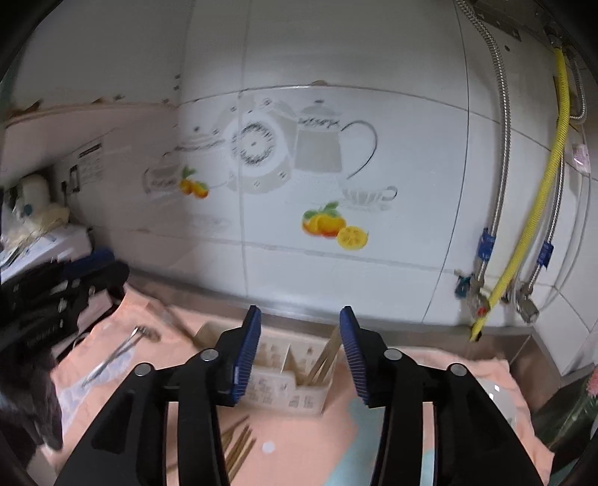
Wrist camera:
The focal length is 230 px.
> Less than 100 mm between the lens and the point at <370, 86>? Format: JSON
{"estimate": false}
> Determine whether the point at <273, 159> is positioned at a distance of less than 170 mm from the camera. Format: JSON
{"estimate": false}
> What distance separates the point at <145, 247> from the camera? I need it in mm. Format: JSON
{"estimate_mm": 455}
